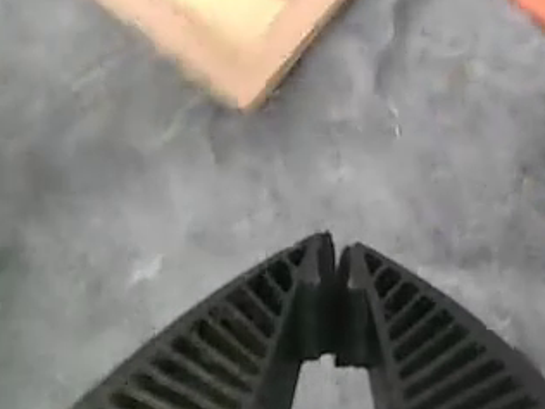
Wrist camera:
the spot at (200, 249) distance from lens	21.7 cm.
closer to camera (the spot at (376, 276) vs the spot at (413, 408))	The spot at (413, 408).
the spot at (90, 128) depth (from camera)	22.2 cm.
